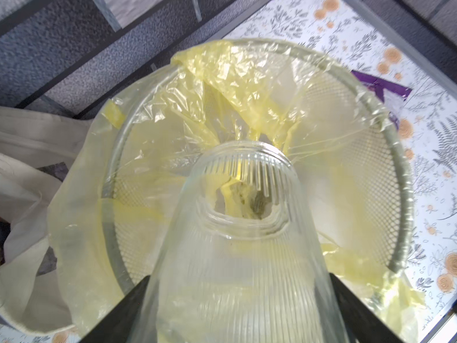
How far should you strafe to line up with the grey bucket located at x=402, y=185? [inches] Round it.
The side offset from the fingertips to the grey bucket located at x=402, y=185 works out to 5 inches right.
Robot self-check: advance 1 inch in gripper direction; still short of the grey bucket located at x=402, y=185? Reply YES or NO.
YES.
